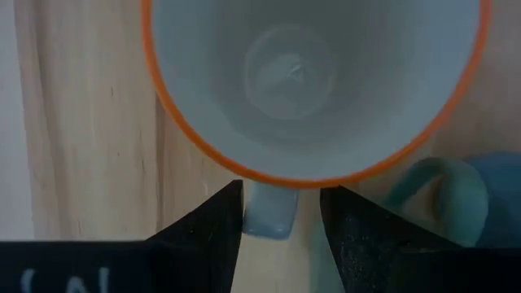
Q1. Determine the displacement, expressed in the gripper frame, that brings the fingertips to the orange-rimmed mug.
A1. About 0.013 meters to the right, 0.040 meters up and 0.034 meters forward.

